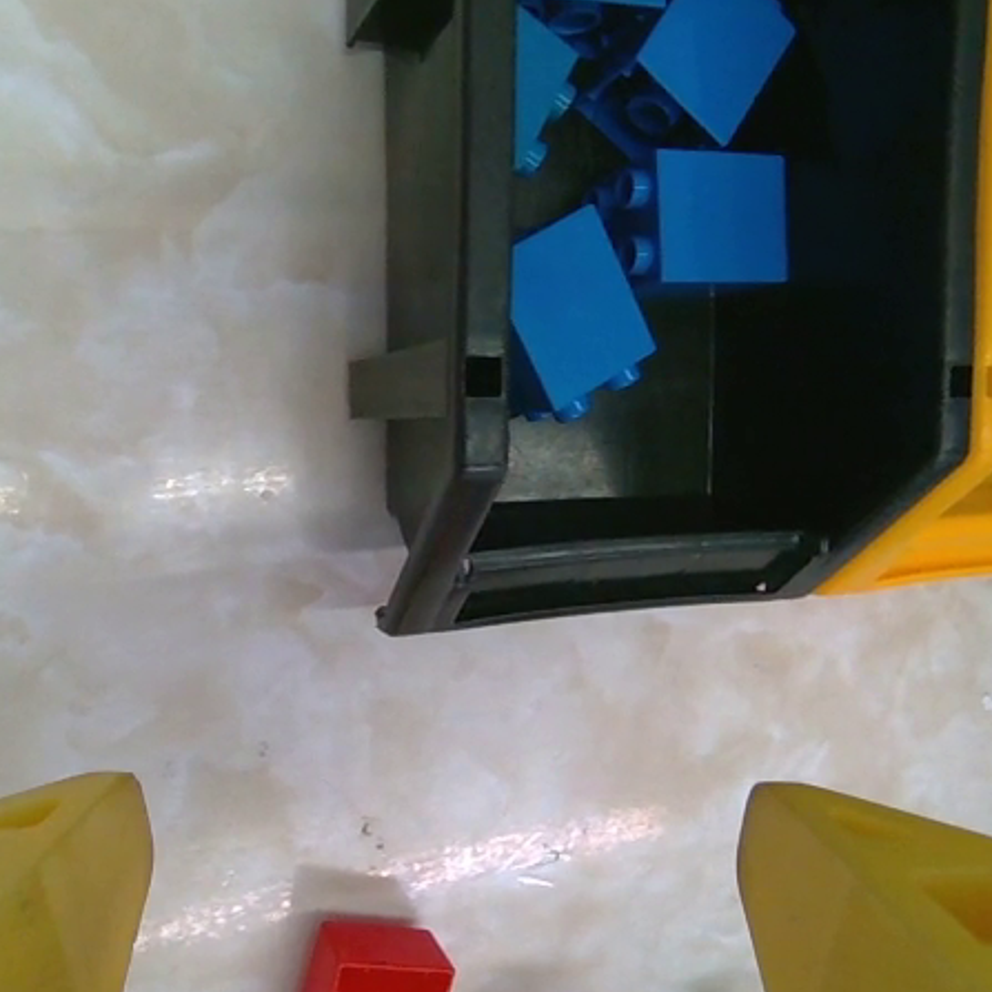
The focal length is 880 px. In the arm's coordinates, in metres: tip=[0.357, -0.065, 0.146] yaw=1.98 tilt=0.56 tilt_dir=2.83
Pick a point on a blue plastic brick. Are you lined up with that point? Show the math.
Blue plastic brick: pixel (722, 36)
Spot straight below the gripper: (242, 620)
Gap right in the picture ≈ 0.108 m
Gap up in the picture ≈ 0.143 m
Picture right, in the arm's axes = (cos(yaw), sin(yaw)) = (cos(1.98), sin(1.98)) = (-0.398, 0.917)
Picture up, in the arm's axes = (-sin(yaw), cos(yaw)) = (-0.917, -0.398)
Move = gap right · picture right + gap up · picture up = 0.108 · (-0.398, 0.917) + 0.143 · (-0.917, -0.398) = (-0.174, 0.042) m
Goal = tip + move = (0.357, -0.065) + (-0.174, 0.042) = (0.183, -0.023) m
Distance to move = √((-0.174)² + 0.042²) = 0.179 m
Lined up (within 0.02 m)? 0.179 ≥ 0.02, so no
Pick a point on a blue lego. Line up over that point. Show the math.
Blue lego: pixel (582, 340)
Spot straight below the gripper: (242, 620)
Gap right in the picture ≈ 0.072 m
Gap up in the picture ≈ 0.067 m
Picture right, in the arm's axes = (cos(yaw), sin(yaw)) = (cos(1.98), sin(1.98)) = (-0.398, 0.917)
Picture up, in the arm's axes = (-sin(yaw), cos(yaw)) = (-0.917, -0.398)
Move = gap right · picture right + gap up · picture up = 0.072 · (-0.398, 0.917) + 0.067 · (-0.917, -0.398) = (-0.090, 0.039) m
Goal = tip + move = (0.357, -0.065) + (-0.090, 0.039) = (0.267, -0.026) m
Distance to move = √((-0.090)² + 0.039²) = 0.098 m
Lined up before moving (within 0.02 m)? 0.098 ≥ 0.02, so no
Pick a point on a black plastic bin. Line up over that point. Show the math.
Black plastic bin: pixel (800, 409)
Spot straight below the gripper: (242, 620)
Gap right in the picture ≈ 0.135 m
Gap up in the picture ≈ 0.054 m
Picture right, in the arm's axes = (cos(yaw), sin(yaw)) = (cos(1.98), sin(1.98)) = (-0.398, 0.917)
Picture up, in the arm's axes = (-sin(yaw), cos(yaw)) = (-0.917, -0.398)
Move = gap right · picture right + gap up · picture up = 0.135 · (-0.398, 0.917) + 0.054 · (-0.917, -0.398) = (-0.103, 0.102) m
Goal = tip + move = (0.357, -0.065) + (-0.103, 0.102) = (0.254, 0.037) m
Distance to move = √((-0.103)² + 0.102²) = 0.145 m
Lined up before moving (within 0.02 m)? 0.145 ≥ 0.02, so no
